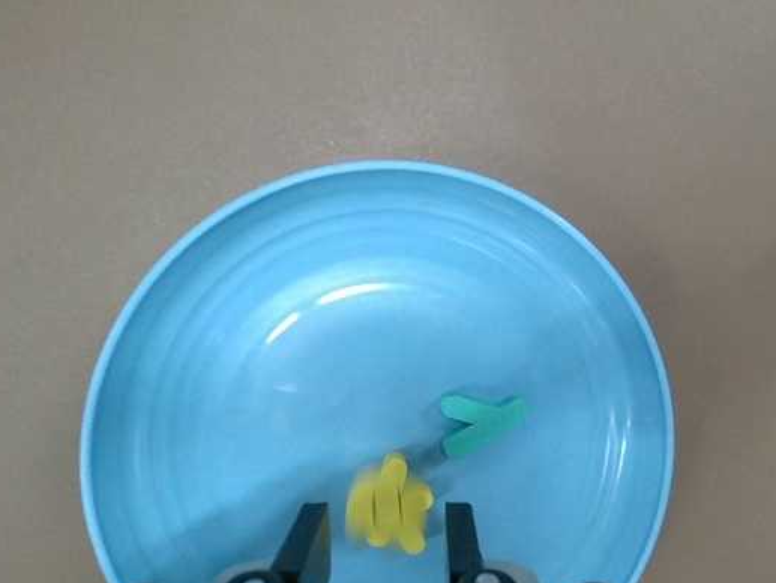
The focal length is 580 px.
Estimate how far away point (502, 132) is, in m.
0.22
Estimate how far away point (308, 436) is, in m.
0.21
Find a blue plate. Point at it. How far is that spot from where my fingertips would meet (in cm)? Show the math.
Where the fingertips would meet: at (385, 536), depth ~ 16.4 cm
Blue plate: at (288, 347), depth ~ 20.8 cm
Forward = object depth - fingertip depth = 20.8 - 16.4 = 4.4 cm
Right of the fingertips ~ -3.7 cm
Down from the fingertips ~ -5.1 cm
Distance = sqrt(forward**2 + right**2 + down**2) = sqrt(4.4**2 + (-3.7)**2 + (-5.1)**2) = 7.7 cm
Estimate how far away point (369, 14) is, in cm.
20.9
